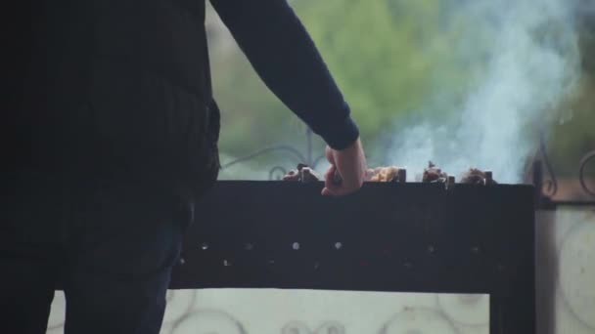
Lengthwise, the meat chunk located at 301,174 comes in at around 0.06 m.
